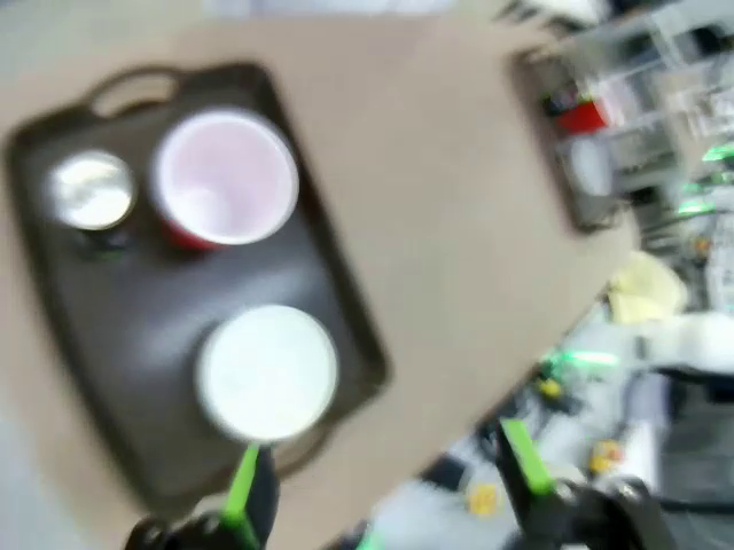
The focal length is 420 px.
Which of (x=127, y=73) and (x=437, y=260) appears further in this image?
(x=437, y=260)

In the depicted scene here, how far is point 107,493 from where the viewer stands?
11.34 inches

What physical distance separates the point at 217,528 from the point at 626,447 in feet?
3.974

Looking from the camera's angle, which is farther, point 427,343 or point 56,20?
point 427,343

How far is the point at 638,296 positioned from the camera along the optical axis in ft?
5.109

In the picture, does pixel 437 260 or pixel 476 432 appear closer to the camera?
pixel 437 260

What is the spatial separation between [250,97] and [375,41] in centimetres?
22.3

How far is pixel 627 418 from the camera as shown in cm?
97.9

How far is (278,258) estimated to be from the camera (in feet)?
1.362

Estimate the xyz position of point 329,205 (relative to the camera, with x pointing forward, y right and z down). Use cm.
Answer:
(44.9, -3.1, -8.6)

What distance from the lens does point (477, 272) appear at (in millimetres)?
549

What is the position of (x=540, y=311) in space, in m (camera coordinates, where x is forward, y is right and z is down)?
(0.612, 0.288, 0.043)

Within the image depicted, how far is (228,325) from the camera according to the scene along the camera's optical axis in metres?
0.330

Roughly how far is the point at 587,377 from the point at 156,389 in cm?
92.7

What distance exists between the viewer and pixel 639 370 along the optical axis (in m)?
0.817

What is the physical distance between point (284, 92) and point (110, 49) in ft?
0.666

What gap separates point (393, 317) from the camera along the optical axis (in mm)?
474

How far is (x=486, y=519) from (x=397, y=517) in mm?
224

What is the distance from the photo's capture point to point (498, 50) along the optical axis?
652 millimetres

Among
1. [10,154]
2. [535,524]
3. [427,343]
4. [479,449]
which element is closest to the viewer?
[535,524]

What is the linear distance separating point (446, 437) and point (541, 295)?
28.5 cm

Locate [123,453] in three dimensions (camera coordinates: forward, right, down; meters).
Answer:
(0.301, -0.204, 0.147)

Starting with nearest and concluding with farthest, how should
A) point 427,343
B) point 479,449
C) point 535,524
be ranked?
point 535,524 → point 427,343 → point 479,449
